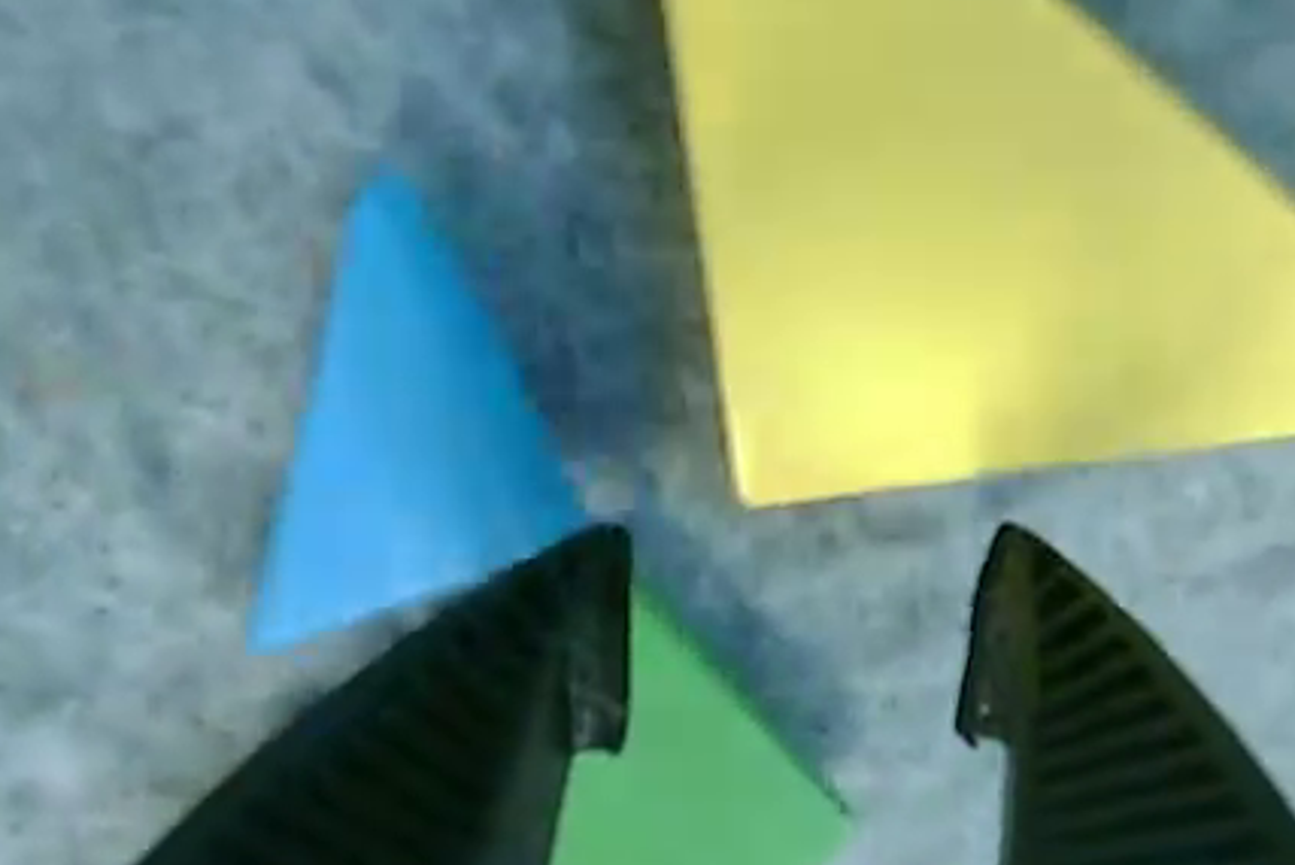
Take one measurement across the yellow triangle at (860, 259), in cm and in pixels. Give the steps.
Actual size ≈ 4.3 cm
Opposite edges: (724, 417), (1078, 9)
Size in the image = √((1078 - 724)² + (417 - 9)²) = 540 px
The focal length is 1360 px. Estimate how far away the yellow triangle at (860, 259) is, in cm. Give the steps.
Depth = focal length × actual size / size in the image = 1360 × 4.3 / 540 = 10.8 cm
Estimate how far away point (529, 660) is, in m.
0.103
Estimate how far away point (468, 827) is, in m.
0.088
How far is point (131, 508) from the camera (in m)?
0.126
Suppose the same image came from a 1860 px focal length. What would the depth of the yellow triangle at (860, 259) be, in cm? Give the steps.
Depth = focal length × actual size / size in the image = 1860 × 4.3 / 540 = 14.8 cm
